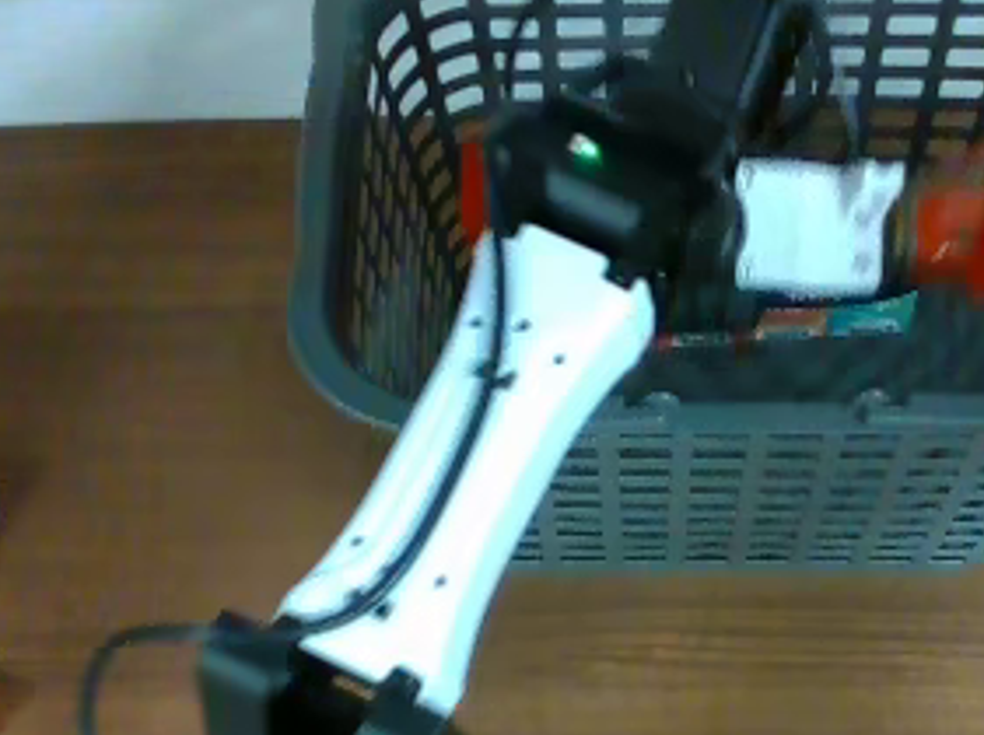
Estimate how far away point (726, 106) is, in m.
0.620
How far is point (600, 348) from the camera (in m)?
0.572
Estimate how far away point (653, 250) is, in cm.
56.4
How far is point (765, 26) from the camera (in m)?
0.629
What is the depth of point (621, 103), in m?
0.585
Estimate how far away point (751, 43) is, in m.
0.621
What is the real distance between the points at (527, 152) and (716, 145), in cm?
6.8
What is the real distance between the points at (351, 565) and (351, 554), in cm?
0.4
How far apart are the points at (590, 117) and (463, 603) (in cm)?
18.3
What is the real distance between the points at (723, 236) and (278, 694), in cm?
24.5
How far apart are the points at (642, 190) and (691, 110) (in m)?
0.073
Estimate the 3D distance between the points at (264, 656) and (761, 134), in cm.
29.8
